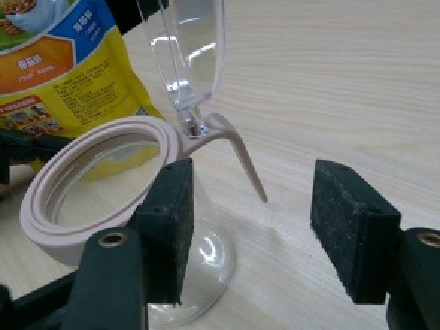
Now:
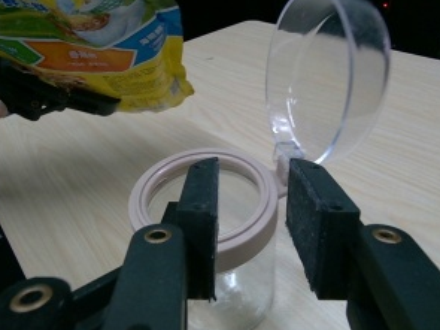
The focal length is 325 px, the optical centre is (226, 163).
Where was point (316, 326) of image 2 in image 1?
[282, 286]
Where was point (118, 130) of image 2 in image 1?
hidden
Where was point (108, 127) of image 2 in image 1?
hidden
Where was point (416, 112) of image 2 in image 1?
[383, 27]
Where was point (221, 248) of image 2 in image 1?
[105, 227]
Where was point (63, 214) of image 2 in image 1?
hidden
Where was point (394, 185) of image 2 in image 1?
[361, 112]
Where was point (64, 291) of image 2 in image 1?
on the gripper
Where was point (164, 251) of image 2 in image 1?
on the gripper
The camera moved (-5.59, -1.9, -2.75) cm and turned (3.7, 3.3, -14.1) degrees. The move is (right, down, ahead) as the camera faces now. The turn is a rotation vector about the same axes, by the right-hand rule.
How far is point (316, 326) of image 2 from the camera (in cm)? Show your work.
Same point in image 1: (282, 286)
Lens distortion: small
With the camera's turn undone = (282, 286) rotated by (-3.7, -3.3, 14.1) degrees = (230, 318)
Disparity in x = 230 − 316 = -86 px
Pixels from centre = 230 − 226 = 4 px
Depth = (focal length × move right − pixels from centre × move ahead) ÷ disparity = (325 × (-5.59) − 4 × (-2.75)) ÷ (-86) = (-1816.75 − (-11)) ÷ (-86) = -1805.75 ÷ (-86) = 21.0 cm
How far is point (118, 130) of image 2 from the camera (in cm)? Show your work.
Same point in image 1: hidden, so can't triangulate
Estimated depth ≈ 40.8 cm
